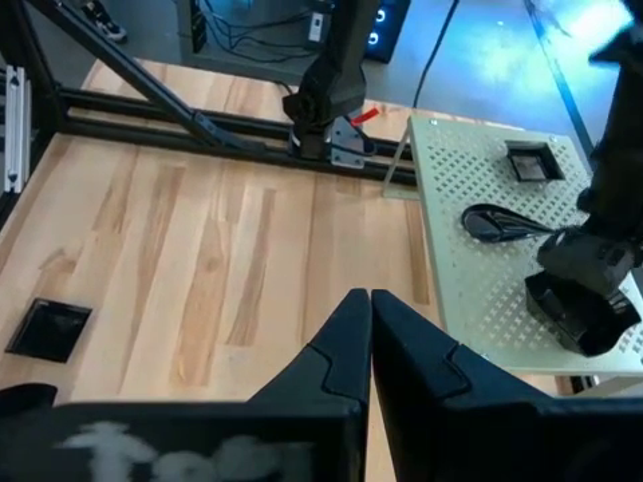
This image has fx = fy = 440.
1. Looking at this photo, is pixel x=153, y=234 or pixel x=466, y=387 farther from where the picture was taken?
Pixel x=153, y=234.
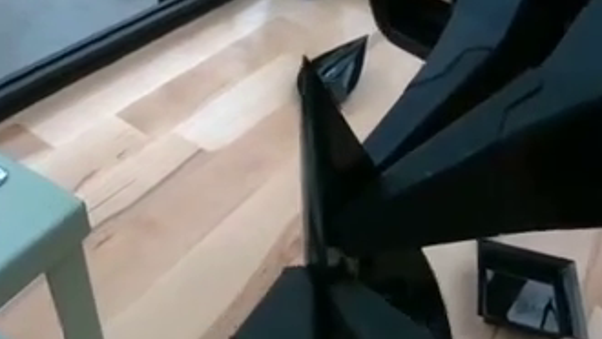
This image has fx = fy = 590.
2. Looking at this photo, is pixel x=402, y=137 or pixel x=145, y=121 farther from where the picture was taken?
Pixel x=145, y=121.
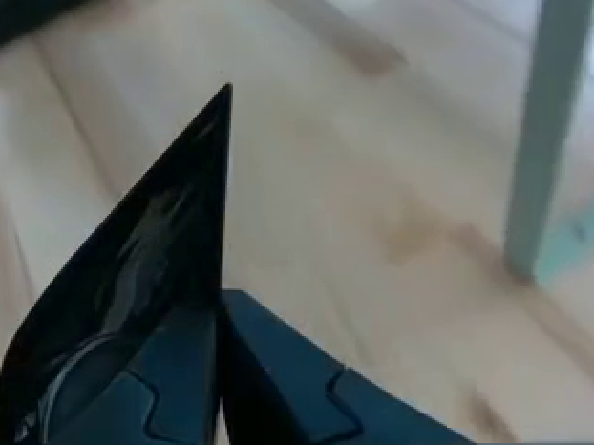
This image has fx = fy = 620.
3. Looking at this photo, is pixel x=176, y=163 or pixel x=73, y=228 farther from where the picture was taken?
Pixel x=73, y=228.
